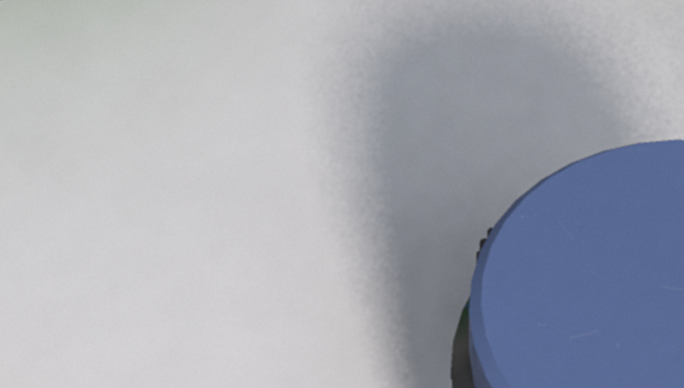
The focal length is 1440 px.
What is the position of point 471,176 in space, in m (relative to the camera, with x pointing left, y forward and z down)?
(-0.040, 0.449, -0.005)

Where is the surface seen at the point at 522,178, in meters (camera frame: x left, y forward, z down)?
(-0.056, 0.447, -0.005)

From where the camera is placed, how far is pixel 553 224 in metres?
0.253

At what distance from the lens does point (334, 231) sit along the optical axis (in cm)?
43.8

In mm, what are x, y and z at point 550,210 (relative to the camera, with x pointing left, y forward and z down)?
(-37, 255, 3)

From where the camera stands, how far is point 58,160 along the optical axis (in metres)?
0.467

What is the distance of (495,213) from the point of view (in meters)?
0.438

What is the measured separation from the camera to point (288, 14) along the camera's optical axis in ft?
1.666

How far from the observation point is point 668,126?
45.8 centimetres

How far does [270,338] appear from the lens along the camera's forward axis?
1.352 ft

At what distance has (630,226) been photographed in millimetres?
251

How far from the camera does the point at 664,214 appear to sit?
252 mm
